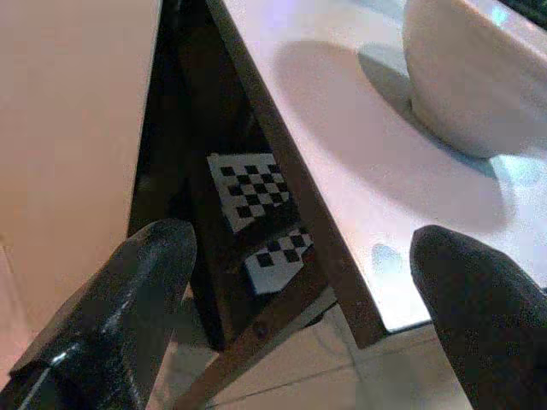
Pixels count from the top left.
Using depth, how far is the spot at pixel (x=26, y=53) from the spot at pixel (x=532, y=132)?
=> I'd say 25.0cm.
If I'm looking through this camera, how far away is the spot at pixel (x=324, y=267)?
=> I'd say 14.3cm.
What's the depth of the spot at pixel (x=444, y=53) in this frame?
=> It's about 17.8cm away.
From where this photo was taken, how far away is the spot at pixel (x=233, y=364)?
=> Estimated at 35.7cm.
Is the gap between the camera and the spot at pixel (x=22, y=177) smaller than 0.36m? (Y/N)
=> Y
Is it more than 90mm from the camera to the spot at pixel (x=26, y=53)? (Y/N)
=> Y
